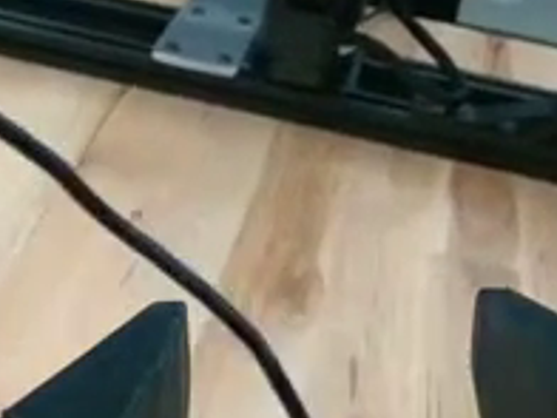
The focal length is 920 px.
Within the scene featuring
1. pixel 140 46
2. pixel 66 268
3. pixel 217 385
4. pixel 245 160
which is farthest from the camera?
pixel 140 46

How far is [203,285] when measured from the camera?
408 mm

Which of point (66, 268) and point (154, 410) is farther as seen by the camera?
point (66, 268)

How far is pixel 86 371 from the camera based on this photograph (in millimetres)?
81

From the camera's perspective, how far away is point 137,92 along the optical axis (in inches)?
21.31

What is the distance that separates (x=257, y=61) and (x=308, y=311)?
182mm

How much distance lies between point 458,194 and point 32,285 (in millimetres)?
237

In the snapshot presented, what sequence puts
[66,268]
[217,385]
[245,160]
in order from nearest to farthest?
[217,385] → [66,268] → [245,160]

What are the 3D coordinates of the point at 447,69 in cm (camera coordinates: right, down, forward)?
(10.0, -8.3, 55.3)

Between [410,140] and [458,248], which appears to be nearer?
[458,248]

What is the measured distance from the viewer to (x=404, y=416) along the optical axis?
0.37 meters

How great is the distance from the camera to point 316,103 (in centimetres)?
53.4

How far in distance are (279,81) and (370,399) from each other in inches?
8.72

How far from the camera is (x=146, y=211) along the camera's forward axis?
1.481 feet

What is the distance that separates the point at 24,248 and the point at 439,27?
0.39 meters

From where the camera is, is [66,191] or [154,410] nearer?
[154,410]

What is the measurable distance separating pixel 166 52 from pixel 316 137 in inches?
4.02

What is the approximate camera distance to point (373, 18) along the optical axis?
650 mm

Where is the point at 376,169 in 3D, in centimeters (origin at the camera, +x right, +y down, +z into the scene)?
(5.4, -2.2, 51.5)

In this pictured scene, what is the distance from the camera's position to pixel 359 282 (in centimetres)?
43.5

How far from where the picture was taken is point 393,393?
38.2 cm

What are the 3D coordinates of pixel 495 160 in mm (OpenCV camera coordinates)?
(124, -28, 532)

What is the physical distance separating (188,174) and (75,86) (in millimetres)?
104
